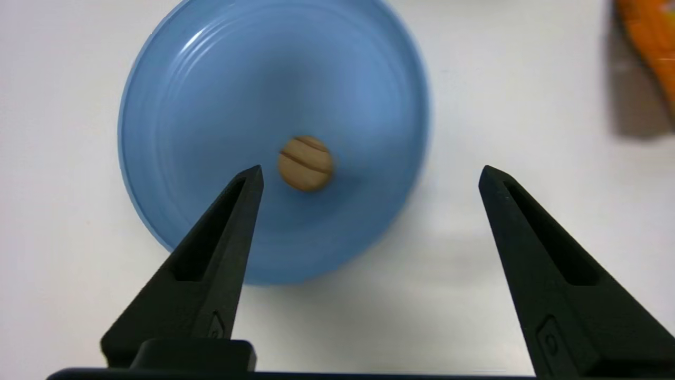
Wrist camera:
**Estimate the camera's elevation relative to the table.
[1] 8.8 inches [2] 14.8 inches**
[1] 8.8 inches

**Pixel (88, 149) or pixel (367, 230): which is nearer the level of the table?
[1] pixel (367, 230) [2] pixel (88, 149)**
[2] pixel (88, 149)

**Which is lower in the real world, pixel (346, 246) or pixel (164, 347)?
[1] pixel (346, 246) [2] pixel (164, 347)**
[1] pixel (346, 246)

